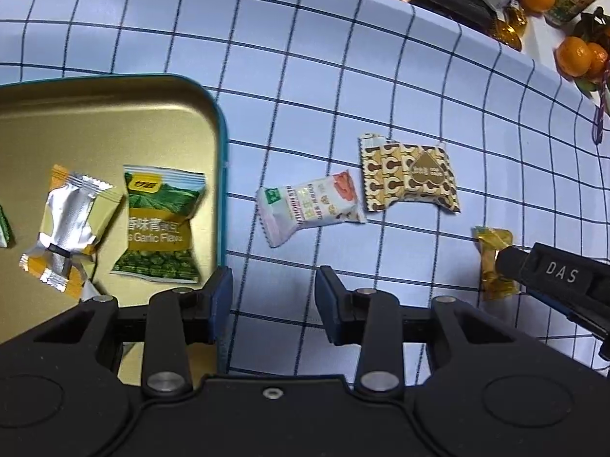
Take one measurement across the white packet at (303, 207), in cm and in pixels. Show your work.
Real size ≈ 6.1 cm
Opposite edges: (259, 220), (358, 192)
Apparent size = √((358 - 259)² + (220 - 192)²) = 103 px
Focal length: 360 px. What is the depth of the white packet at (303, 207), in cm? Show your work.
Distance from the camera = focal length · real size / apparent size = 360 · 6.1 / 103 = 21.3 cm
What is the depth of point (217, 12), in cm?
22.4
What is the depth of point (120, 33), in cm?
22.2
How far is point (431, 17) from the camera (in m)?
0.22
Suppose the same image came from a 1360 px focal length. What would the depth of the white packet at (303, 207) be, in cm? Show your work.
Distance from the camera = focal length · real size / apparent size = 1360 · 6.1 / 103 = 80.5 cm
